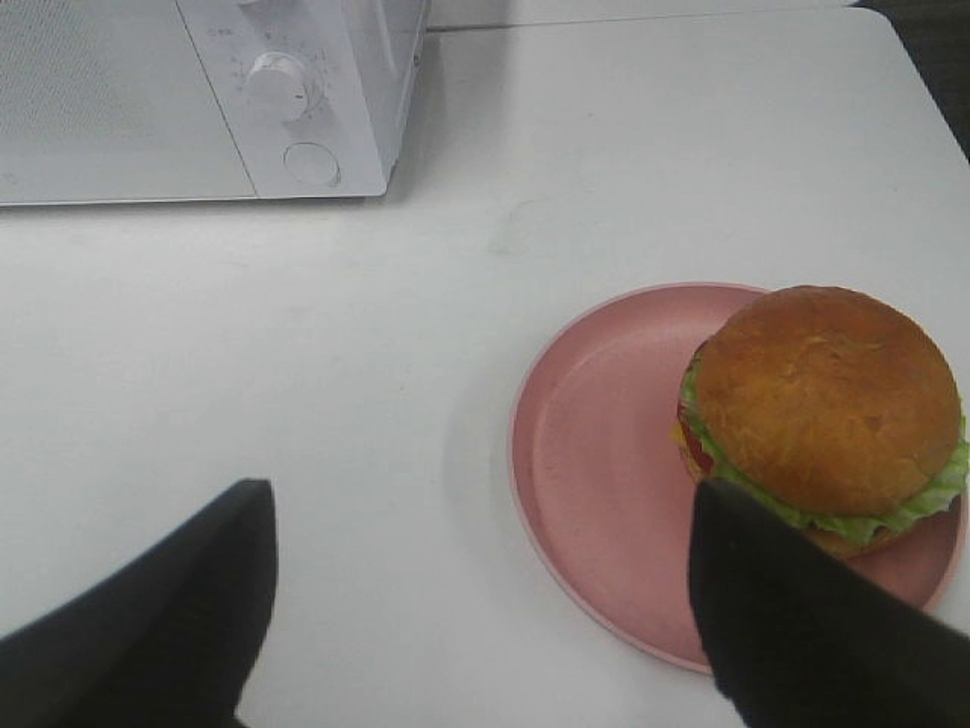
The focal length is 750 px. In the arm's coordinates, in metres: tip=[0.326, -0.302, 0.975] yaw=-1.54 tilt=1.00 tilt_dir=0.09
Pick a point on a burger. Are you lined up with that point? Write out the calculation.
Burger: pixel (826, 414)
Going straight down, the gripper lands: below the image
Offset right in the image ≈ 0.121 m
Offset up in the image ≈ 0.101 m
Image right, in the arm's axes = (cos(yaw), sin(yaw)) = (cos(-1.54), sin(-1.54)) = (0.031, -1.000)
Image up, in the arm's axes = (-sin(yaw), cos(yaw)) = (1.000, 0.031)
Move = offset right × image right + offset up × image up = 0.121 × (0.031, -1.000) + 0.101 × (1.000, 0.031) = (0.105, -0.118) m
Goal = tip + move = (0.326, -0.302) + (0.105, -0.118) = (0.431, -0.420) m
Length of the move = √(0.105² + (-0.118)²) = 0.158 m
Lined up (within 0.02 m)? 0.158 ≥ 0.02, so no
